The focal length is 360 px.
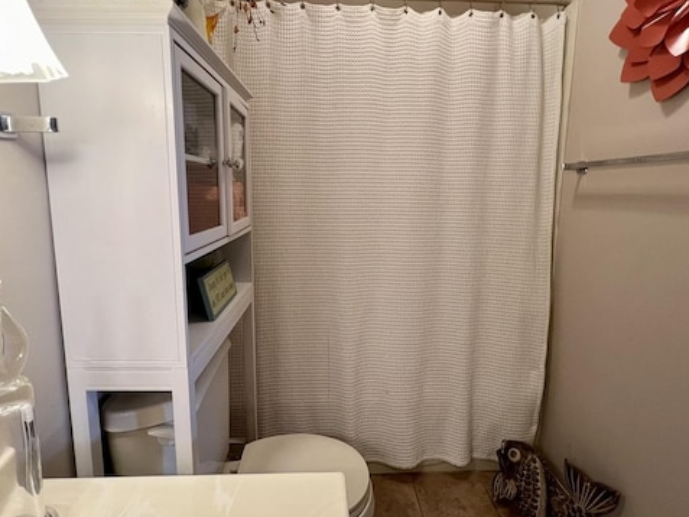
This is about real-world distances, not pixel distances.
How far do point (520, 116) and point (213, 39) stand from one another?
3.89 ft

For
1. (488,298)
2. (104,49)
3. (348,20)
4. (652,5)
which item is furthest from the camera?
(488,298)

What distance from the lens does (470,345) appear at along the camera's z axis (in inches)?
60.8

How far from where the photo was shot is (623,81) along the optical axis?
3.73 ft

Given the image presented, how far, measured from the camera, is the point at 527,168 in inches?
56.6

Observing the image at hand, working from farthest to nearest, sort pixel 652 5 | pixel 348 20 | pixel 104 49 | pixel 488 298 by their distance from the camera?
pixel 488 298 → pixel 348 20 → pixel 652 5 → pixel 104 49

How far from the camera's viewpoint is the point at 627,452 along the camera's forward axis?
120cm

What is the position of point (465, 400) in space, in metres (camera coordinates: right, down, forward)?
(0.51, 0.59, 1.58)

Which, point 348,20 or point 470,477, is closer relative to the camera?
point 348,20

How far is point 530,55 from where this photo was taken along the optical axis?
1.37 m

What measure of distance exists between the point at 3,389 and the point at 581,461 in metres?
1.71

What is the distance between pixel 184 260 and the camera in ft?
2.24

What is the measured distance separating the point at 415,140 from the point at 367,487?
116cm

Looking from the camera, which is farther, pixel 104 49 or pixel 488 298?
pixel 488 298

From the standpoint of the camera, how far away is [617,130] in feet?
3.90

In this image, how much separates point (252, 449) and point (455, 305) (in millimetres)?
916

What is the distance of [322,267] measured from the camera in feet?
4.74

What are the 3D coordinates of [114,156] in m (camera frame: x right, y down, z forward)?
(-0.41, -0.19, 0.64)

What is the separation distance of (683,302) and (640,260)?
17 centimetres

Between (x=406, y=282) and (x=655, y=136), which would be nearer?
(x=655, y=136)

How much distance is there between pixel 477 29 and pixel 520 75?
0.80ft

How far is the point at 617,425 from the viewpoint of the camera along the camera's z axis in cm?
124

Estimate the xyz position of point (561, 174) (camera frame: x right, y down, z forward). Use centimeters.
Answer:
(86, -34, 146)
